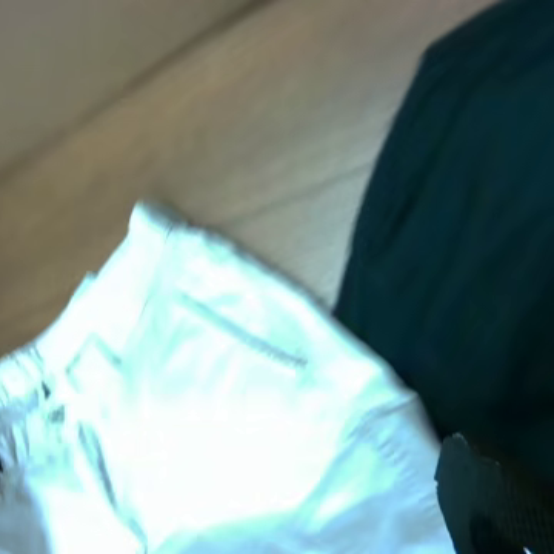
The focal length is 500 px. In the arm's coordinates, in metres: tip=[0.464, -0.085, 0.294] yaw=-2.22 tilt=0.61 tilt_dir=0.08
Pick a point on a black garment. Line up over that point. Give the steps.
Black garment: pixel (527, 290)
Spot straight below the gripper: (389, 332)
Offset right in the image ≈ 0.083 m
Offset up in the image ≈ 0.031 m
Image right, in the arm's axes = (cos(yaw), sin(yaw)) = (cos(-2.22), sin(-2.22)) = (-0.605, -0.797)
Image up, in the arm's axes = (-sin(yaw), cos(yaw)) = (0.797, -0.605)
Move = offset right × image right + offset up × image up = 0.083 × (-0.605, -0.797) + 0.031 × (0.797, -0.605) = (-0.026, -0.085) m
Goal = tip + move = (0.464, -0.085) + (-0.026, -0.085) = (0.438, -0.170) m
Distance to move = √((-0.026)² + (-0.085)²) = 0.089 m
Already lined up (within 0.02 m)? 0.089 ≥ 0.02, so no
